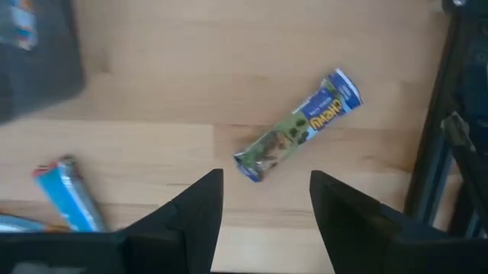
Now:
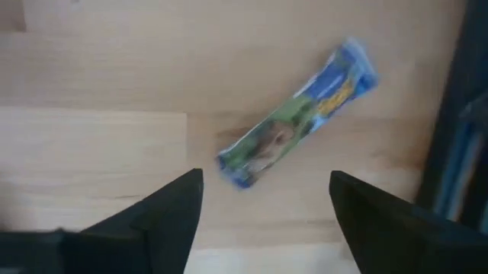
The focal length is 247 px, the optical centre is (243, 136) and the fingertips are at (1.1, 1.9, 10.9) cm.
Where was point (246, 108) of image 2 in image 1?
[258, 121]
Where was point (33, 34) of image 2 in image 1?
[113, 73]
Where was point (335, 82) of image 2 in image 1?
[325, 103]
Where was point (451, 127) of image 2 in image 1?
[433, 137]
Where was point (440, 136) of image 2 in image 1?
[425, 144]
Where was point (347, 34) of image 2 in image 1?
[337, 64]
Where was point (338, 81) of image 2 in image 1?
[327, 102]
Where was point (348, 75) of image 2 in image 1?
[335, 97]
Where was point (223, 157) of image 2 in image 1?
[239, 158]
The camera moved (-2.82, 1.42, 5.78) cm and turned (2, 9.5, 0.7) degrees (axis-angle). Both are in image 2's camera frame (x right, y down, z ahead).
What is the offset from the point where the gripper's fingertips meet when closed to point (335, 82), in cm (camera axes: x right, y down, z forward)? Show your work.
Same point in image 1: (325, 103)
Lens distortion: small
Corrected for the turn = (325, 103) rotated by (-2, -9.5, -0.7) degrees = (281, 112)
Parallax in x = 281 - 335 = -54 px
Pixels from centre = 281 - 243 = 38 px
Depth = (focal length · move right - pixels from centre · move ahead) / parallax = (247 · (-2.82) - 38 · 5.78) / (-54) = (-696.54 - 219.64) / (-54) = -916.18 / (-54) = 17.0 cm
Right of the camera = (x - centre x) · depth / focal length = (335 - 243) · 17.0 / 247 = 6.3 cm
Down from the camera = (y - centre y) · depth / focal length = (82 - 136) · 17.0 / 247 = -3.7 cm
From the fingertips = (right, down, depth) - fingertips = (6.3, -3.7, 17.0) - (1.1, 1.9, 10.9) = (5.2, -5.6, 6.1) cm
Would closing now pinch that exact spot? no
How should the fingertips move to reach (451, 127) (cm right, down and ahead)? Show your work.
Same point in image 1: (433, 137)
Lens distortion: small
Corrected for the turn = (433, 137) rotated by (-2, -9.5, -0.7) degrees = (375, 143)
Parallax in x = 375 - 451 = -76 px
Pixels from centre = 375 - 243 = 132 px
Depth = (focal length · move right - pixels from centre · move ahead) / parallax = (247 · (-2.82) - 132 · 5.78) / (-76) = (-696.54 - 762.96) / (-76) = -1459.5 / (-76) = 19.2 cm
Right of the camera ≈ 16.5 cm
Down from the camera ≈ -0.7 cm
From the fingertips = (right, down, depth) - fingertips = (16.5, -0.7, 19.2) - (1.1, 1.9, 10.9) = (15.4, -2.6, 8.3) cm
Would closing now pinch that exact spot? no
